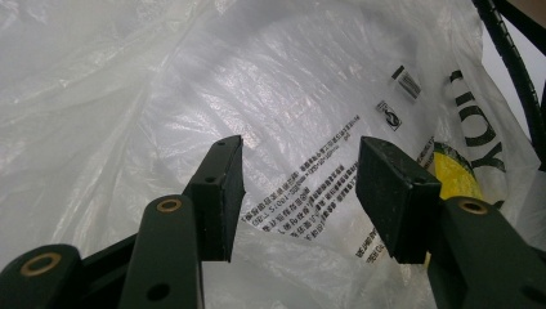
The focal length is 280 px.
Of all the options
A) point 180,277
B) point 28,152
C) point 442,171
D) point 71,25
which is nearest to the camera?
point 180,277

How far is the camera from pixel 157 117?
5.15 inches

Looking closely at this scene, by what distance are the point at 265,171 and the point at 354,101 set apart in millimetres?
88

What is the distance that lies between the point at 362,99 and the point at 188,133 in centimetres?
12.1

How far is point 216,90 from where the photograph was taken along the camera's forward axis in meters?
0.149

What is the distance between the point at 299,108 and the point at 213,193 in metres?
0.107

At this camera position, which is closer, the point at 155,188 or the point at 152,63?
the point at 155,188

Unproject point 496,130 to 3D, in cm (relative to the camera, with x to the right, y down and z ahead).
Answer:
(13.4, -1.4, 16.7)

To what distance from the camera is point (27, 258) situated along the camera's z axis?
2.13 inches

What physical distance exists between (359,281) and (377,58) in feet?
0.547

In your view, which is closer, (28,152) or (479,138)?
(28,152)

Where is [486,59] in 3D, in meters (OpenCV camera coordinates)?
(0.233, -0.104, 0.304)

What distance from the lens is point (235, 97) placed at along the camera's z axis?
15.2 cm

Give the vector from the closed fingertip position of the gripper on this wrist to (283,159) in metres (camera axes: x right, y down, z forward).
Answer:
(-0.004, 0.000, 0.037)

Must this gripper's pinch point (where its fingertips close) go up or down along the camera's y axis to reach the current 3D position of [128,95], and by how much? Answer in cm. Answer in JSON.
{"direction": "up", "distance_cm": 2.9}

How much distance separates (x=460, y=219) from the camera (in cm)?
6.5

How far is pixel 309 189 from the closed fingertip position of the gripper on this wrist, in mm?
41

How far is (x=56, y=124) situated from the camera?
0.114 metres

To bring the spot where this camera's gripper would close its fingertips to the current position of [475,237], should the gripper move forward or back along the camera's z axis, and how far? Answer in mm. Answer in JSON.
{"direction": "back", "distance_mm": 52}

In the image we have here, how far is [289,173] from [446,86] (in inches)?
5.22

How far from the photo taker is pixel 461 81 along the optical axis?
0.182m

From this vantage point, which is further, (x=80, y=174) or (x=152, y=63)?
(x=152, y=63)

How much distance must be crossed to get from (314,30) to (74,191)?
177 mm

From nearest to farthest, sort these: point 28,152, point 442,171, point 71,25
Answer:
point 28,152 < point 71,25 < point 442,171

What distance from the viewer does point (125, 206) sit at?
112 mm

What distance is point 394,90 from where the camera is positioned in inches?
8.30

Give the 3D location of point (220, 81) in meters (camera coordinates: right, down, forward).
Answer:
(-0.029, -0.040, 0.152)
